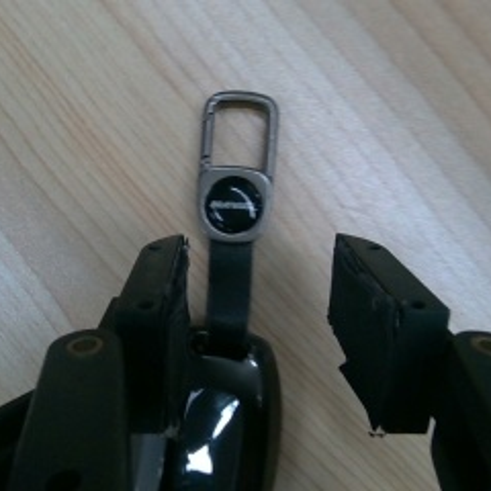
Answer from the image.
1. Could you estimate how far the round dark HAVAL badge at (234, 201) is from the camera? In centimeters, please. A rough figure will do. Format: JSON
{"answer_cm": 12}
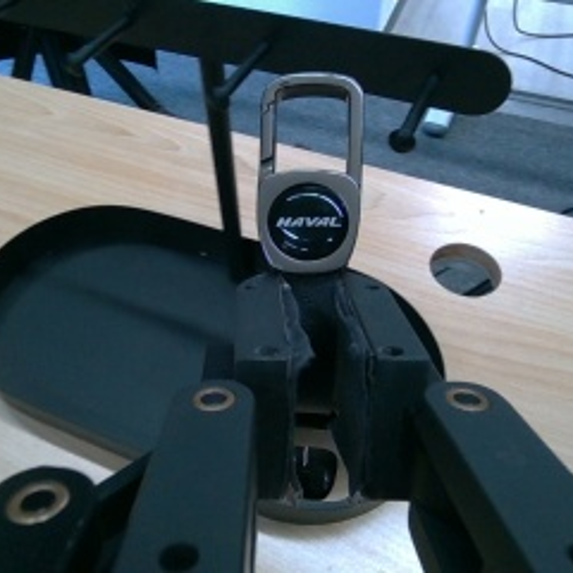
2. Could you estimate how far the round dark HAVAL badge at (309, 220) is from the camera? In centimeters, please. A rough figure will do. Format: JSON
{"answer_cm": 11}
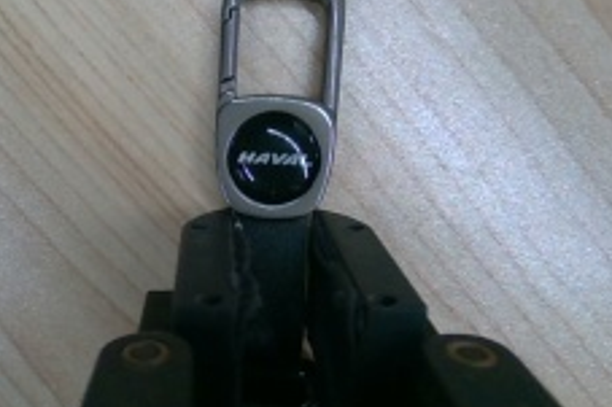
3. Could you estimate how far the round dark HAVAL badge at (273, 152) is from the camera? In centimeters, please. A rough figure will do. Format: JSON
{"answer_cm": 8}
